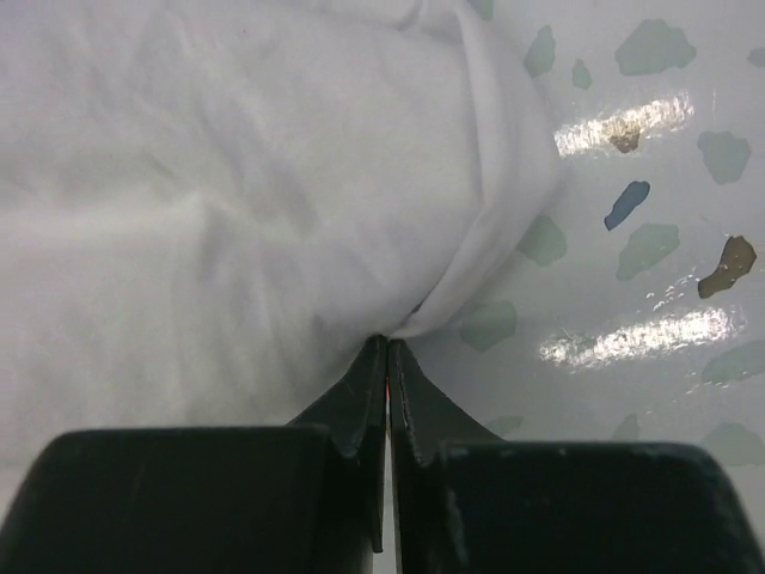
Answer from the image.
<question>distance left right from fingers to the white fabric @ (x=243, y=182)?</question>
<answer>Close to 4.5 cm left.</answer>
<question>Distance from the jaw tips to the white fabric along the approach axis?</question>
<answer>3.8 cm ahead.</answer>
